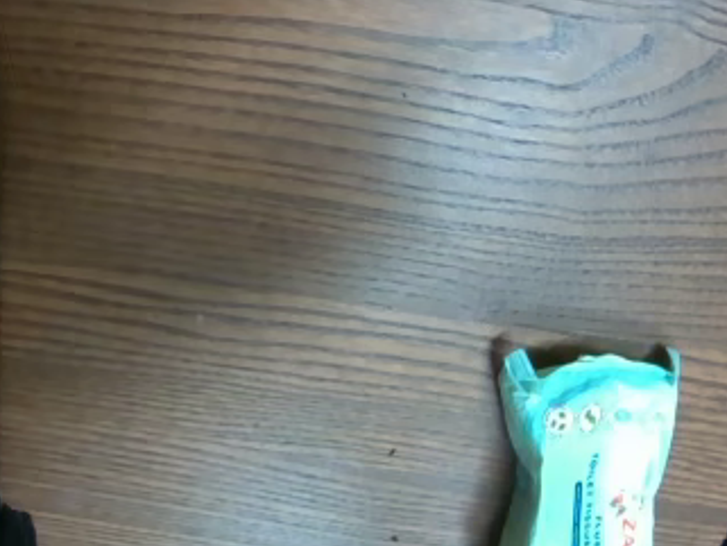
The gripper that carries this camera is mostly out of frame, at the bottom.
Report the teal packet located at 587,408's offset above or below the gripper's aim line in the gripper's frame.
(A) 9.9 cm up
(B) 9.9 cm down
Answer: B
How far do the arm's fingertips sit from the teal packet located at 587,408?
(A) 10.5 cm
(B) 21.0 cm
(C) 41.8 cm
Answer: B
